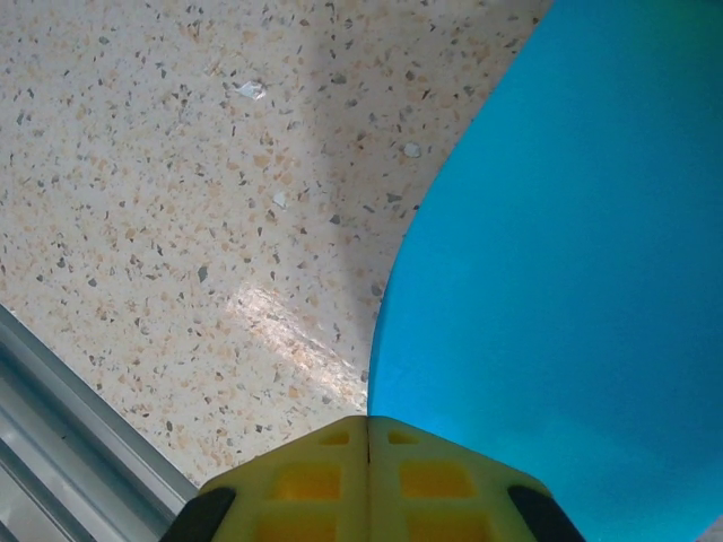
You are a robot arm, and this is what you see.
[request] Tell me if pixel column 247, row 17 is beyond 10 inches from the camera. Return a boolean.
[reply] False
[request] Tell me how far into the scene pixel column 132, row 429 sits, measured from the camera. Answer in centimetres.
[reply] 15.6
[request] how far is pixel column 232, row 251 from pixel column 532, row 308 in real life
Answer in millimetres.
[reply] 90
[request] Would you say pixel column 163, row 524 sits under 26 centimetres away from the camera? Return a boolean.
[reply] True
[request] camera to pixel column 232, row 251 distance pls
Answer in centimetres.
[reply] 13.9
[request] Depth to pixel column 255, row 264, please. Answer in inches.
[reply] 5.4
